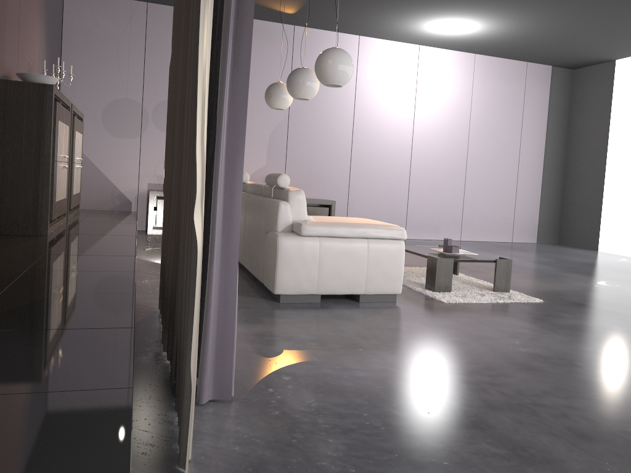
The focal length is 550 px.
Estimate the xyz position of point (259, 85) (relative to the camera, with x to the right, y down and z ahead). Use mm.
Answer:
(-792, -1745, 7662)

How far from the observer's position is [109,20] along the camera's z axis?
276 inches

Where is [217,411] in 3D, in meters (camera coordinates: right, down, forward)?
(-0.34, 0.70, 1.90)

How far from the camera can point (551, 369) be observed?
102 inches

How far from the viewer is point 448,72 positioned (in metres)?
8.57

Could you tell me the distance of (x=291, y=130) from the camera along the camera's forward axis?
785 cm

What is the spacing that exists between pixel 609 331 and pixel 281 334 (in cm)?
208

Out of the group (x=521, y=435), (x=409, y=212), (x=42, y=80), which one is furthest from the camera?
(x=409, y=212)

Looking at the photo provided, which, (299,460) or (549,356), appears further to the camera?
(549,356)

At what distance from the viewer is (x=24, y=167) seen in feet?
12.6

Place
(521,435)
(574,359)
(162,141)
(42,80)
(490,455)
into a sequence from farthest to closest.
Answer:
(162,141) > (42,80) > (574,359) > (521,435) > (490,455)

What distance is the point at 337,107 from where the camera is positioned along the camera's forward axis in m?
8.04

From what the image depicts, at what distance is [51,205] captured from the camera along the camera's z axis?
3.99 metres

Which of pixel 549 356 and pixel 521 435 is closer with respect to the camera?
pixel 521 435

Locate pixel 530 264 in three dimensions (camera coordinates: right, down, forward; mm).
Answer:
(2542, 649, 6443)

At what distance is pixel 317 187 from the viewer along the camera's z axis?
803 cm

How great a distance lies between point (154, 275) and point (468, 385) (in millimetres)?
2728

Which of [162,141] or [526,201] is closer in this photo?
[162,141]

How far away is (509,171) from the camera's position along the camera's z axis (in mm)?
9043

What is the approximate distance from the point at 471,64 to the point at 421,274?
4.88m

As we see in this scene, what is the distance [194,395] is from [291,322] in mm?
1607

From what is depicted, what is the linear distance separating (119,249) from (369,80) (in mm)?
5573

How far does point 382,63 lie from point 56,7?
4430mm
